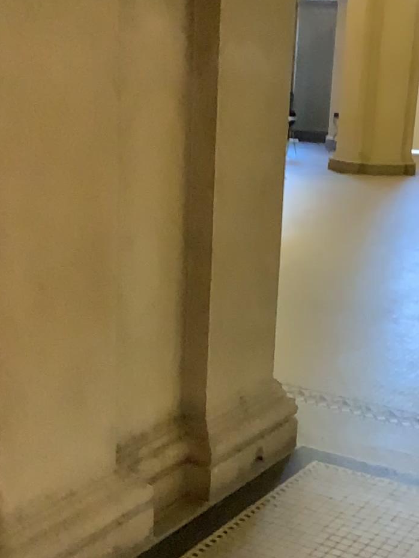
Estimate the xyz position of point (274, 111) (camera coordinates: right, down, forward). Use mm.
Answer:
(248, -630, 3665)

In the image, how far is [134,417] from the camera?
3.25m

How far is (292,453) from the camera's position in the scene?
3.96 m

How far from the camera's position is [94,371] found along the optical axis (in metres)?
3.00

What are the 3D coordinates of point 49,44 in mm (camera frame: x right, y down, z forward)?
(-418, -614, 2601)

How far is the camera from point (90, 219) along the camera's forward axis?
2.88 meters

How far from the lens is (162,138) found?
3.25 metres

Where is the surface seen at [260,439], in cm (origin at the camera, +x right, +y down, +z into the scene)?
(21, 65, 382)

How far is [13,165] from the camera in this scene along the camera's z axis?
2.54 m

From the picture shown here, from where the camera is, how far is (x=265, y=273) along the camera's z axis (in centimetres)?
385

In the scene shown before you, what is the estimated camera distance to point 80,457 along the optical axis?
2.98m

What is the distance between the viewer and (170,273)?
339 centimetres
